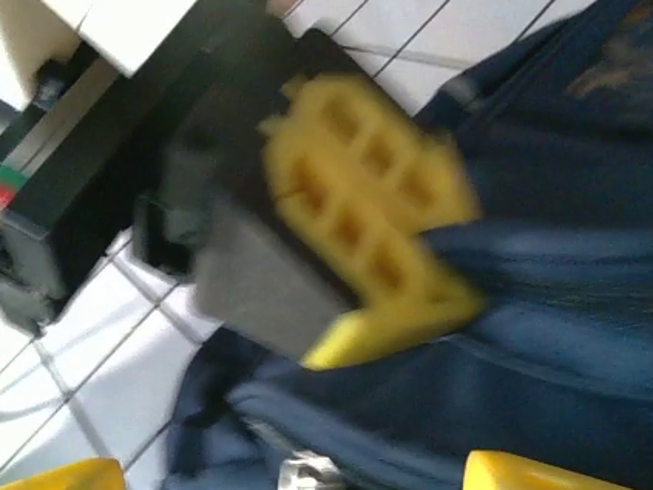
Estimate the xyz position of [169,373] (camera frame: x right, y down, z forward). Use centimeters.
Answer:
(-11.3, 9.2, 42.8)

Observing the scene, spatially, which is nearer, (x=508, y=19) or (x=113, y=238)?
(x=113, y=238)

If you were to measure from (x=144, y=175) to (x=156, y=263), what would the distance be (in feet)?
0.117

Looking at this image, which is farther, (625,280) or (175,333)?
(175,333)

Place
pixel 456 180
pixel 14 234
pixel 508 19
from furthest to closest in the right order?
pixel 508 19
pixel 456 180
pixel 14 234

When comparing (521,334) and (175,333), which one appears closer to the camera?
(521,334)

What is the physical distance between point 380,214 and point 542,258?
3.2 cm

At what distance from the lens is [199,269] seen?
0.436ft

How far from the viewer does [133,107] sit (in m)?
0.111

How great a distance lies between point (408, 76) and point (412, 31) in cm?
6.5

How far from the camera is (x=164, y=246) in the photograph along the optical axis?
0.470ft

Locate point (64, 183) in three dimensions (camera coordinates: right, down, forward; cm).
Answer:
(-4.5, -1.1, 10.1)

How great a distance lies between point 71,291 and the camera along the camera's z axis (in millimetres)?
111

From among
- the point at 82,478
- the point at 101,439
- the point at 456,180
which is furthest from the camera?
the point at 101,439

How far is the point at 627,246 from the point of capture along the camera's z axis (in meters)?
0.112

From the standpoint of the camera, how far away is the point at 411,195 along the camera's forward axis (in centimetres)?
14.1

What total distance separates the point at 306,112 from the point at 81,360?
42.2 centimetres

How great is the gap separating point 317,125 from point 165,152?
3.1 cm

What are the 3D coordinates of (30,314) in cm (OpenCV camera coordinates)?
(-6.1, 1.4, 12.1)

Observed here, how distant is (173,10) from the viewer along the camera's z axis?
3.21 inches

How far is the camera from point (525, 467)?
8.3 centimetres

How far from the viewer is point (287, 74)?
0.128 metres

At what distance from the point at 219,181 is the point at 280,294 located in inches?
1.05
